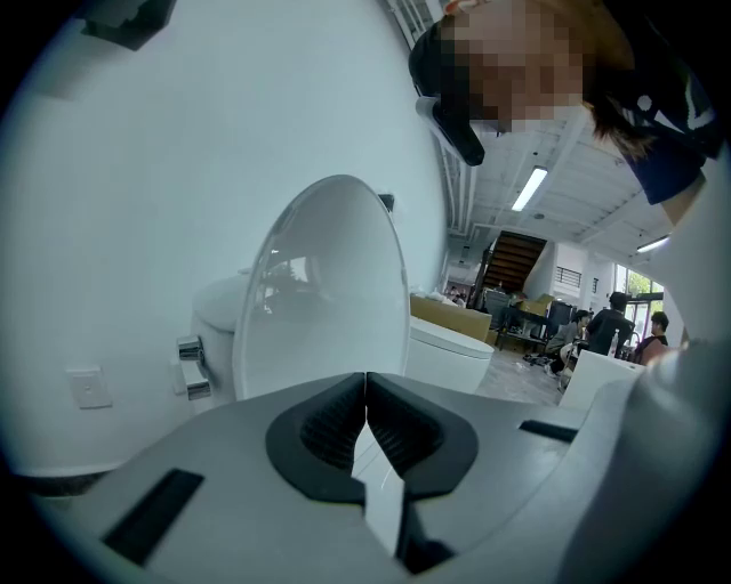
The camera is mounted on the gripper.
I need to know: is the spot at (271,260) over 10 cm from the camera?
Yes.
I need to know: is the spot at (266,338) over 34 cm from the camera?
No.
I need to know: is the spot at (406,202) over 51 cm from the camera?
Yes.
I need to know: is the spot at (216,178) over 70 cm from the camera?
No.
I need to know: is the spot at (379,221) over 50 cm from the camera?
No.
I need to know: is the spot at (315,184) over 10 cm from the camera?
Yes.
